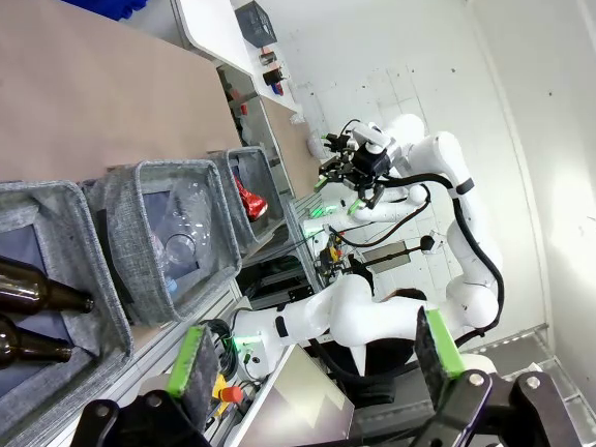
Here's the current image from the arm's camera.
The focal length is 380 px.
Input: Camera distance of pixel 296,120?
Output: 2.41 m
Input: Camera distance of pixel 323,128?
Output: 3.50 m
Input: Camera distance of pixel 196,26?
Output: 1.09 m
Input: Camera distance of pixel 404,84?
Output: 3.23 m
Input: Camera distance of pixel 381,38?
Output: 3.18 m
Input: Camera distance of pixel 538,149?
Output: 2.67 m
